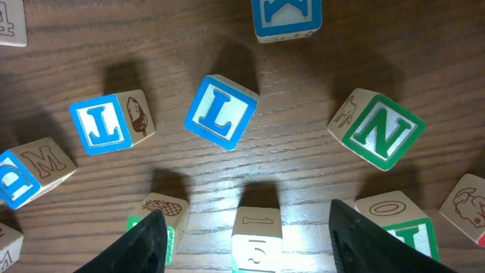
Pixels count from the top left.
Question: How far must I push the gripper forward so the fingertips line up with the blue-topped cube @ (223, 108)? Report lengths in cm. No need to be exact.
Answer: 5

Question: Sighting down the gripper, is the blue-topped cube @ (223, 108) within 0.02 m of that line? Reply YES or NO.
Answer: NO

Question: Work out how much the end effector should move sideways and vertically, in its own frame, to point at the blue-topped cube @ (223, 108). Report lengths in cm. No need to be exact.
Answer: left 1, then up 3

